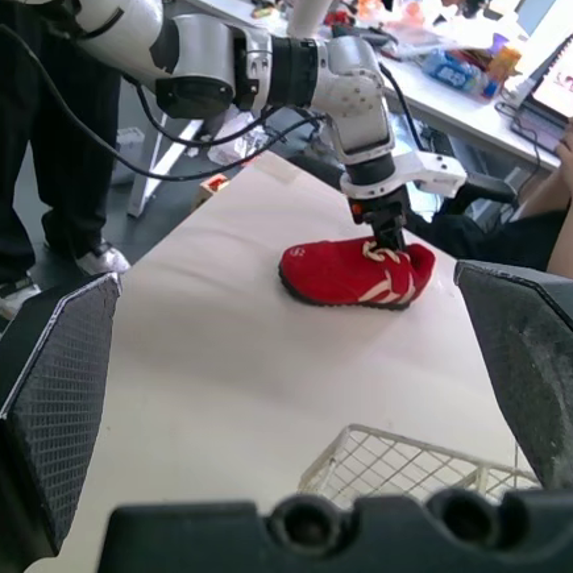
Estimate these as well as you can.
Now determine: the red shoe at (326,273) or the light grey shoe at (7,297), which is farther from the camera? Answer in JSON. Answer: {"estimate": "light grey shoe"}
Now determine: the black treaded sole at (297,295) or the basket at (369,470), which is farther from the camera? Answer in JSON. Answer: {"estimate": "black treaded sole"}
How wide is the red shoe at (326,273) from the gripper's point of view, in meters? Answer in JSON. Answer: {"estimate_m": 0.069}
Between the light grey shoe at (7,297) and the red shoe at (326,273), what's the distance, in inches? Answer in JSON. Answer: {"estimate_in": 36.1}
